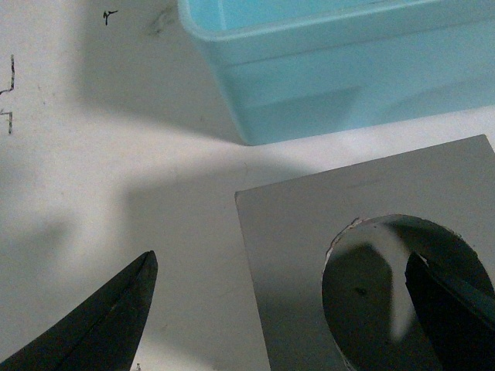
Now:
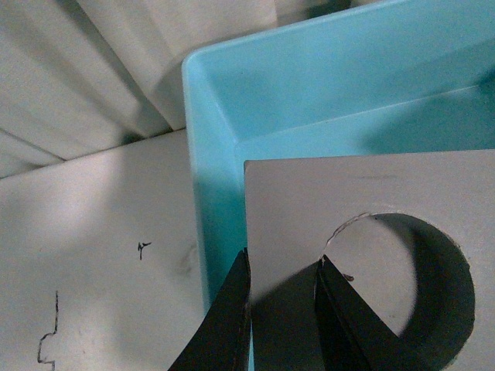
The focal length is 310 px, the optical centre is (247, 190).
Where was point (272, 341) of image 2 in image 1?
moved
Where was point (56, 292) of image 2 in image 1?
[12, 56]
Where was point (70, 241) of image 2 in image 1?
[26, 11]
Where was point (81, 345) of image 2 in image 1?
[41, 98]
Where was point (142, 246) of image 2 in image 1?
[108, 13]
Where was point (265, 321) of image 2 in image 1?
moved
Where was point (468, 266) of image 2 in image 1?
moved
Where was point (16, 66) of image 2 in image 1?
out of view
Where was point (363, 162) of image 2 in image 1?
moved
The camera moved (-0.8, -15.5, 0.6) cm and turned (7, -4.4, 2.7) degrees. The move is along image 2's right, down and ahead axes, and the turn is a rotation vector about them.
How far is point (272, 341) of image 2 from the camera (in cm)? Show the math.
In image 1: it moved, so can't triangulate
Estimated depth: about 8.8 cm
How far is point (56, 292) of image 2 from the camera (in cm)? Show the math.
In image 1: (12, 56)
Lens distortion: small
Without the rotation = (12, 56) rotated by (-7, 4.4, -2.7) degrees = (51, 114)
Parallax in y = 114 - 292 = -178 px
Pixels from centre = 114 - 190 = -76 px
Depth = (focal length * move down - pixels from centre * move ahead) / parallax = (310 * (-15.5) - (-76) * 0.6) / (-178) = (-4805 - (-45.6)) / (-178) = -4759.4 / (-178) = 26.7 cm
